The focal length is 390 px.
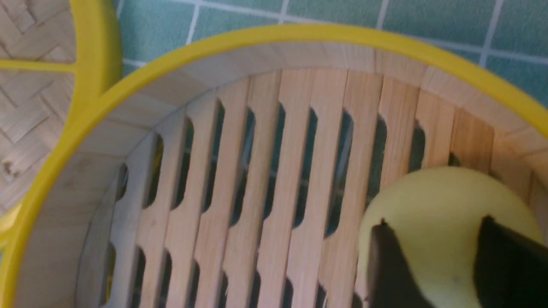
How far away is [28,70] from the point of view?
209mm

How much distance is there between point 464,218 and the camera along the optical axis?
0.375 feet

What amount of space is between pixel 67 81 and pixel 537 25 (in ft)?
0.718

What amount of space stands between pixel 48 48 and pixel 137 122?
0.089 m

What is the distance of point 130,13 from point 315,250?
0.154m

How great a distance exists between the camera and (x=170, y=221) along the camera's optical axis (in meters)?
0.167

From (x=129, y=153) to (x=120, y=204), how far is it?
23 millimetres

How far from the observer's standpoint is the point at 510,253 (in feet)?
0.330

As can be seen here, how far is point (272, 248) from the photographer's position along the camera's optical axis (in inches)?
6.13

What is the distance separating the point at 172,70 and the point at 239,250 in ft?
0.249

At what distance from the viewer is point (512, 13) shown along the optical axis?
0.158 metres

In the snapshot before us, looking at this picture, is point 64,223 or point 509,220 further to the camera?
point 64,223

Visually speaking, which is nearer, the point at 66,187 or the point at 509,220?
the point at 509,220

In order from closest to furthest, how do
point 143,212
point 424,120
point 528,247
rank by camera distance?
point 528,247 → point 424,120 → point 143,212

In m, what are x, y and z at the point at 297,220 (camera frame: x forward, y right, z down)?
(0.158, 0.009, 0.026)

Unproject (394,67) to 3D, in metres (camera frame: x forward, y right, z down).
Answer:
(0.138, 0.043, -0.032)

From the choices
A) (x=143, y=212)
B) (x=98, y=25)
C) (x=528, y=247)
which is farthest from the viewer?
(x=98, y=25)

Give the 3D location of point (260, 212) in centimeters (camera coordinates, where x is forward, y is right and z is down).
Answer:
(15.9, -0.6, 2.2)

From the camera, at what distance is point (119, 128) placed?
0.522 feet

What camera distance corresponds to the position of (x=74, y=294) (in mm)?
176

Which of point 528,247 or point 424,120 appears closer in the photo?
point 528,247

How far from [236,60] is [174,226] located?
0.075 meters

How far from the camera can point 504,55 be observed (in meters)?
0.158
